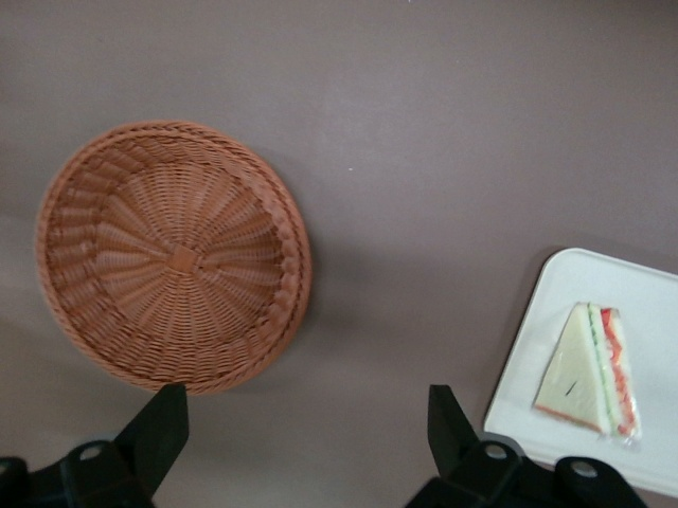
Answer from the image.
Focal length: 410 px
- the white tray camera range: 47.3 centimetres
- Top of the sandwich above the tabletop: 10.8 centimetres
